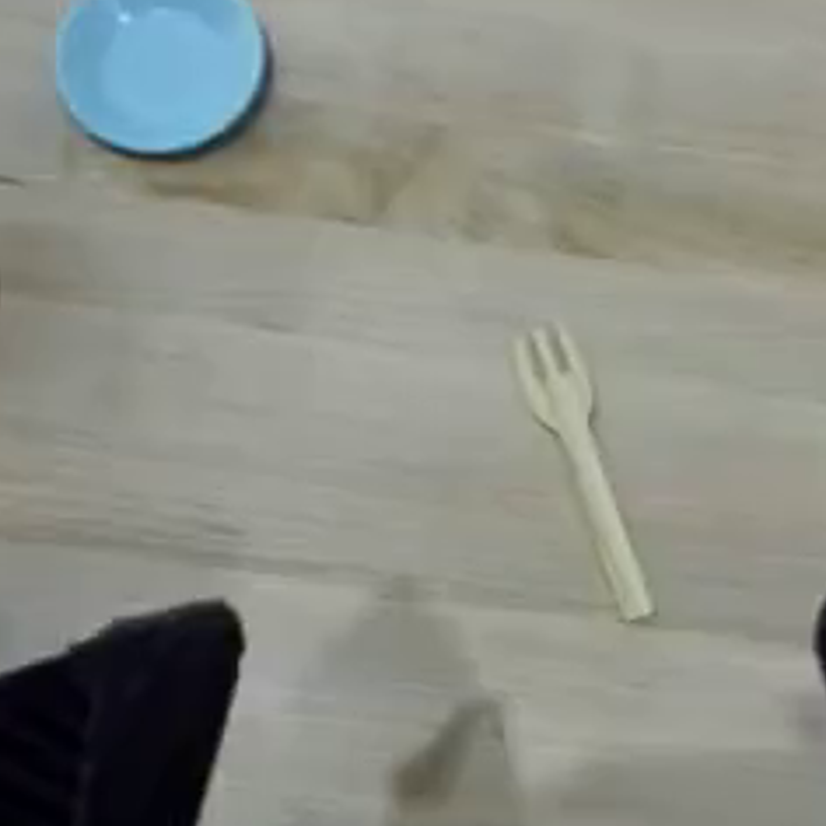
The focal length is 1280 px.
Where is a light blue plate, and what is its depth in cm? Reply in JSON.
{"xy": [159, 50], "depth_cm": 49.1}
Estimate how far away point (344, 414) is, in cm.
46.8
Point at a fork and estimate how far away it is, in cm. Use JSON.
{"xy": [547, 358], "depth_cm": 47.0}
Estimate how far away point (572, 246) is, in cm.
48.4
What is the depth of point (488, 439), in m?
0.467
